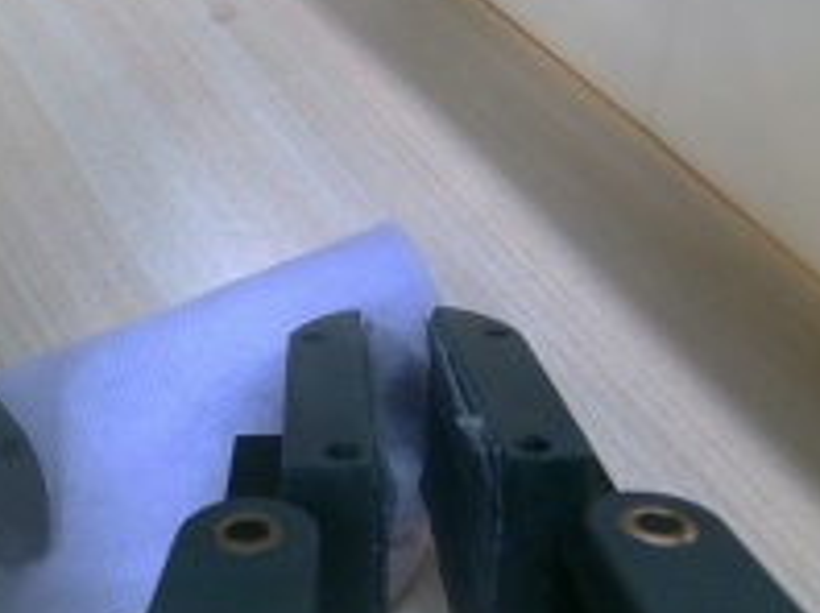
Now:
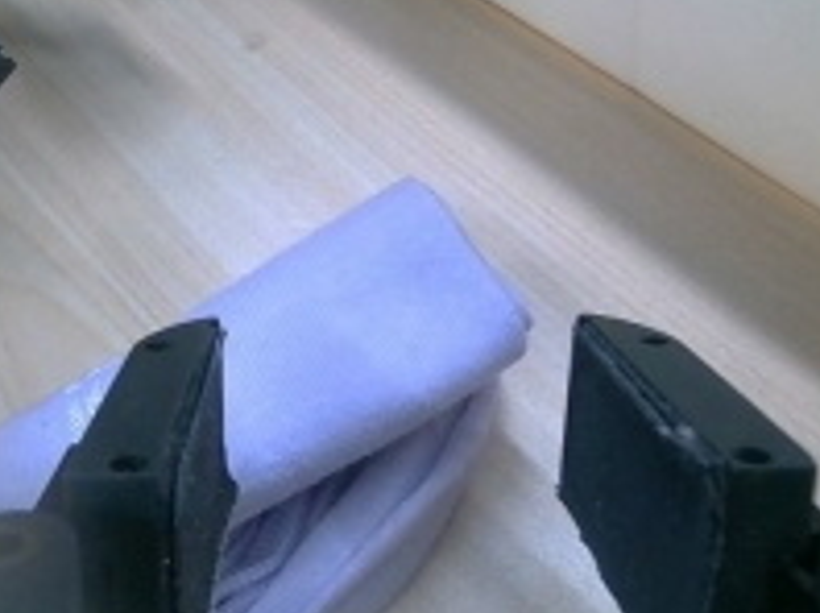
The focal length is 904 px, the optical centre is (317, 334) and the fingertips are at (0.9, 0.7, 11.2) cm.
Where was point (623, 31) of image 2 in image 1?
[645, 57]
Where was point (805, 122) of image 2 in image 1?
out of view
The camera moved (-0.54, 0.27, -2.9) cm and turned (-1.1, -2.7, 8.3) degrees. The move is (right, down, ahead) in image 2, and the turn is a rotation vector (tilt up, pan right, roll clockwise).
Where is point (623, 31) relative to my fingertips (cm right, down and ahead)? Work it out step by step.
In image 1: (645, 57)
Lens distortion: small
Without the rotation = (645, 57) rotated by (1.1, 2.7, -8.3) degrees = (650, -16)
Parallax in y = -16 - 31 = -47 px
Pixels from centre = -16 - 334 = -350 px
Depth = (focal length * move down - pixels from centre * move ahead) / parallax = (904 * 0.27 - (-350) * (-2.9)) / (-47) = (244.08 - 1015) / (-47) = -770.92 / (-47) = 16.4 cm
Right of the camera = (x - centre x) * depth / focal length = (623 - 317) * 16.4 / 904 = 5.6 cm
Down from the camera = (y - centre y) * depth / focal length = (31 - 334) * 16.4 / 904 = -5.5 cm
From the fingertips = (right, down, depth) - fingertips = (5.6, -5.5, 16.4) - (0.9, 0.7, 11.2) = (4.7, -6.2, 5.2) cm
Between the fingers? no
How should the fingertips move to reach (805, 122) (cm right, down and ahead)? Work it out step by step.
In image 1: out of view, so can't triangulate
Depth: about 14.6 cm
Right of the camera = (x - centre x) * depth / focal length = (805 - 317) * 14.6 / 904 = 7.9 cm
Down from the camera = (y - centre y) * depth / focal length = (122 - 334) * 14.6 / 904 = -3.4 cm
From the fingertips = (right, down, depth) - fingertips = (7.9, -3.4, 14.6) - (0.9, 0.7, 11.2) = (7.0, -4.1, 3.4) cm
Between the fingers? no
